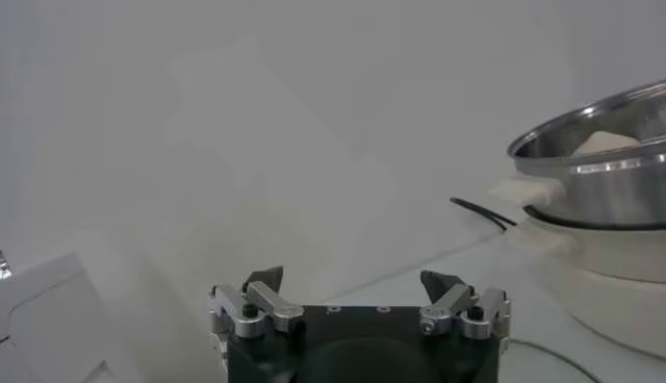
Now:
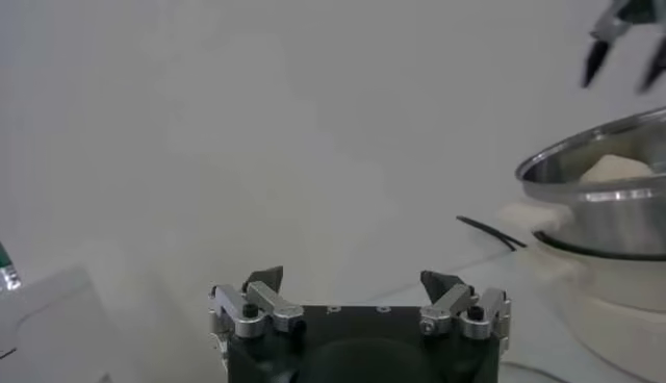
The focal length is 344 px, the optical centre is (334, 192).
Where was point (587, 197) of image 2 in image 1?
[577, 170]
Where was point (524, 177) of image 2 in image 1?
[517, 154]
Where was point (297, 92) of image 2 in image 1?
[287, 76]
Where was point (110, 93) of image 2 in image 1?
[97, 80]
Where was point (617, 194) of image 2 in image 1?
[607, 165]
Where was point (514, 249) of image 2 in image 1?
[505, 228]
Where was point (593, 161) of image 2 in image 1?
[584, 138]
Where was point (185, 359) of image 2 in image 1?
[182, 348]
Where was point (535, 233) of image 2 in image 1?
[526, 209]
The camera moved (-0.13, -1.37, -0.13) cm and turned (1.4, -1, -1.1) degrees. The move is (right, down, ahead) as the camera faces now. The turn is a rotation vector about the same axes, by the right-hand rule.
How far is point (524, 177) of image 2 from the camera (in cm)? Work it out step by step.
In image 1: (517, 154)
Lens distortion: small
With the camera's turn undone = (517, 154) rotated by (-1.4, 1, 1.1) degrees = (525, 166)
Disparity in y = 166 - 177 = -11 px
Pixels from centre = 166 - 192 = -26 px
Depth = (focal length * move down - pixels from centre * move ahead) / disparity = (344 * (-1.37) - (-26) * (-0.13)) / (-11) = (-471.28 - 3.38) / (-11) = -474.66 / (-11) = 43.2 cm
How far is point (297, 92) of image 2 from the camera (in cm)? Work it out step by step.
In image 1: (287, 76)
Lens distortion: small
With the camera's turn undone = (287, 76) rotated by (-1.4, 1, 1.1) degrees = (296, 85)
Disparity in y = 85 - 92 = -7 px, too small to triangulate
Depth by eye: about 65.7 cm
